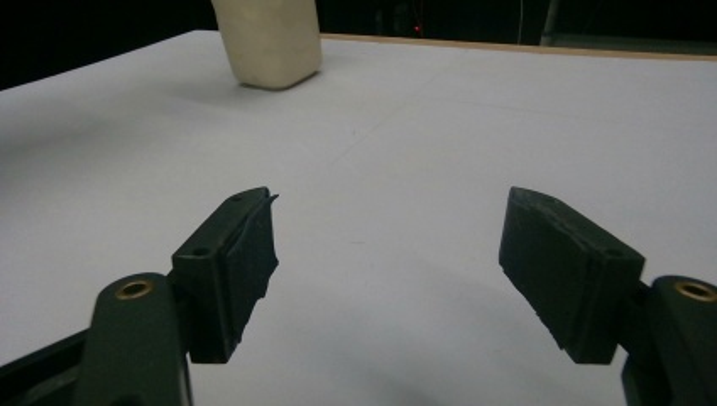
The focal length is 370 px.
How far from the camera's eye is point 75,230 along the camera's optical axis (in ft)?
0.725

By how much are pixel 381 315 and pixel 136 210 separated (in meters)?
0.173

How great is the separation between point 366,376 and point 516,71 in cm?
32.6

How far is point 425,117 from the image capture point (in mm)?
293

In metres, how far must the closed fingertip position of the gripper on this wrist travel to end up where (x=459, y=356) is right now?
0.064

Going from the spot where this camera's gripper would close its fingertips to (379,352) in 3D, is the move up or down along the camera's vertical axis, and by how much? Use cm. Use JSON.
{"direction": "down", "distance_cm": 5.0}

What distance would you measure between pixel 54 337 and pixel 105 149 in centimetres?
19.2

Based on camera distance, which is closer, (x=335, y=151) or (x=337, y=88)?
(x=335, y=151)

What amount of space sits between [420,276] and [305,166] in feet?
0.397

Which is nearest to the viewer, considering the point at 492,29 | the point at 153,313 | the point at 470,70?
the point at 153,313

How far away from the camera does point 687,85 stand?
28.8cm

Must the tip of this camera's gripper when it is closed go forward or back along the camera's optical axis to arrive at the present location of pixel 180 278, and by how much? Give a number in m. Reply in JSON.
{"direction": "back", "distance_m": 0.043}

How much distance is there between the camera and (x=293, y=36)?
352mm

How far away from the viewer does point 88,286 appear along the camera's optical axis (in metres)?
0.184

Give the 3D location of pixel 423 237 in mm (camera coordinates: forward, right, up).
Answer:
(189, 34, -17)

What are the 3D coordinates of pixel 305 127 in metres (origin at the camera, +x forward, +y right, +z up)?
(0.301, -0.042, 0.063)

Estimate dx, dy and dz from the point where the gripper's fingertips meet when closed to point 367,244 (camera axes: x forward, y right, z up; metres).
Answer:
(0.076, -0.003, -0.012)

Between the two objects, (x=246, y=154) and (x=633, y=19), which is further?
(x=633, y=19)

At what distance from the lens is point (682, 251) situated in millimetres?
165

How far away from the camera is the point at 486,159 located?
0.777ft

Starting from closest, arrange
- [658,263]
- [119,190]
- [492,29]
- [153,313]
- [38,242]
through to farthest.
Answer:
[153,313], [658,263], [38,242], [119,190], [492,29]

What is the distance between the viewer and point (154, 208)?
231 millimetres

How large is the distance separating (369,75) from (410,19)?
167.2cm

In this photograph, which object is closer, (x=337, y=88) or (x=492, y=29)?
(x=337, y=88)

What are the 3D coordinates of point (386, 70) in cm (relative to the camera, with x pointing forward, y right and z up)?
(39.1, 3.1, 14.3)

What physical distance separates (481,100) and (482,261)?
18.2cm

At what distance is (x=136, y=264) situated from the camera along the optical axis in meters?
0.193
